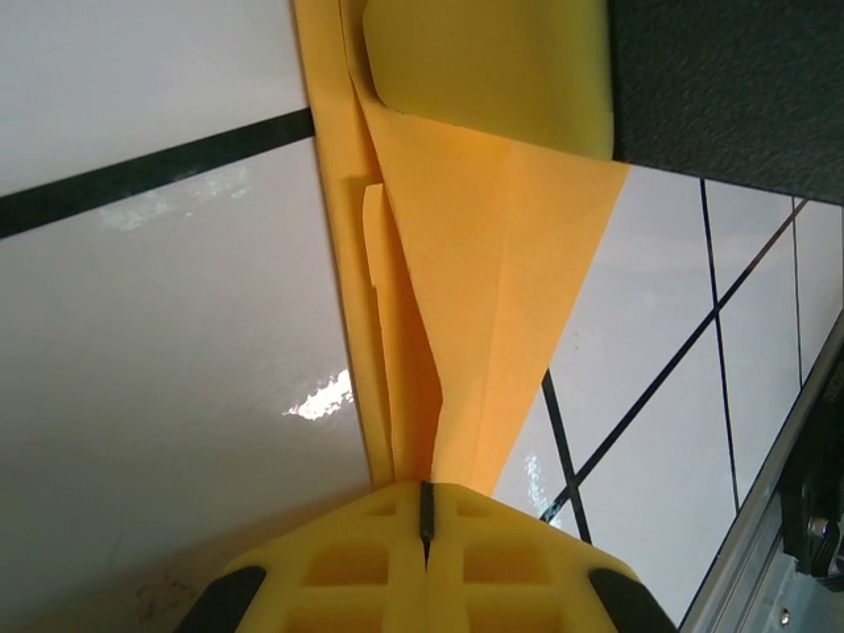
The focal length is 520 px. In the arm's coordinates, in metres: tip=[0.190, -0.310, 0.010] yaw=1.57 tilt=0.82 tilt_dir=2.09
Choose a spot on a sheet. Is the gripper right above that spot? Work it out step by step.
Sheet: pixel (501, 251)
Where the gripper would land: (412, 502)
Offset right in the picture ≈ 0.021 m
Offset up in the picture ≈ 0.046 m
Picture right, in the arm's axes = (cos(yaw), sin(yaw)) = (cos(1.57), sin(1.57)) = (0.001, 1.000)
Picture up, in the arm's axes = (-sin(yaw), cos(yaw)) = (-1.000, 0.001)
Move = offset right · picture right + offset up · picture up = 0.021 · (0.001, 1.000) + 0.046 · (-1.000, 0.001) = (-0.046, 0.021) m
Goal = tip + move = (0.190, -0.310) + (-0.046, 0.021) = (0.144, -0.289) m
Length of the move = √((-0.046)² + 0.021²) = 0.051 m
Lined up (within 0.02 m)? 0.051 ≥ 0.02, so no
